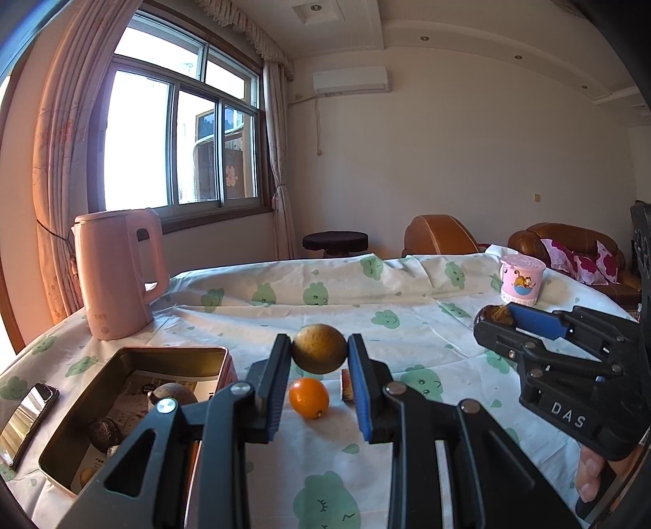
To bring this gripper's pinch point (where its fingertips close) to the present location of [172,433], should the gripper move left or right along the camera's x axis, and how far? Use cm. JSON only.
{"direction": "left", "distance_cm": 4.3}

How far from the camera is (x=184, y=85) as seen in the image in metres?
1.10

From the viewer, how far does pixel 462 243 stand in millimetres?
1212

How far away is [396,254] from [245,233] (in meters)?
1.52

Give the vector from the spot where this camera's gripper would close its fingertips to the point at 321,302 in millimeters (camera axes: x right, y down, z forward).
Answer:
(6, 7, 303)

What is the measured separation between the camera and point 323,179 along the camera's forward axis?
246.0 centimetres

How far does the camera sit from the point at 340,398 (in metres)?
0.22

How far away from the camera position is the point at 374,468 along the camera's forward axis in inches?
5.62

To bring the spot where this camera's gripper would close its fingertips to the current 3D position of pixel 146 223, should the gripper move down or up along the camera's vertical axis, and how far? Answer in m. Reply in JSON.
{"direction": "up", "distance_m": 0.127}

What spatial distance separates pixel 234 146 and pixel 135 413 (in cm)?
222.7

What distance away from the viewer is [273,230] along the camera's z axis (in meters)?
2.41

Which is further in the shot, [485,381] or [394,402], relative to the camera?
[485,381]

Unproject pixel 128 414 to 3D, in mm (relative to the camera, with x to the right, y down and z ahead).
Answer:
(-198, 142, 172)

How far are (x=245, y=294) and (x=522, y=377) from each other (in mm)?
422

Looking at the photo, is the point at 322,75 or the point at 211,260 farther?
the point at 322,75

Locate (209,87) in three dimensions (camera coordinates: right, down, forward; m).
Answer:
(-0.807, -1.412, 1.304)

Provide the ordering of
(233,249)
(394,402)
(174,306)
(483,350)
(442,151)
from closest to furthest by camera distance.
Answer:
(394,402) < (483,350) < (174,306) < (233,249) < (442,151)

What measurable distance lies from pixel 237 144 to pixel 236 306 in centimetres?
204.8

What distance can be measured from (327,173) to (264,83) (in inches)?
46.47

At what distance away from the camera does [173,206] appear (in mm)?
1267

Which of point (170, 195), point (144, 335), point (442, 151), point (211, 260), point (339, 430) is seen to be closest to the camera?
point (339, 430)

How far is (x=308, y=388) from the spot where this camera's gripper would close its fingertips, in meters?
0.10

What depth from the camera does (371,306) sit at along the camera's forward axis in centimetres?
41.3

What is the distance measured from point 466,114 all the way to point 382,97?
910 millimetres

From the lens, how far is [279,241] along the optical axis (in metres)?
2.42

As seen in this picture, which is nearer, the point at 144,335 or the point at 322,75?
the point at 144,335

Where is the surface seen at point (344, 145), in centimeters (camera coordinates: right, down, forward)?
(26.8, -137.7, 229.8)
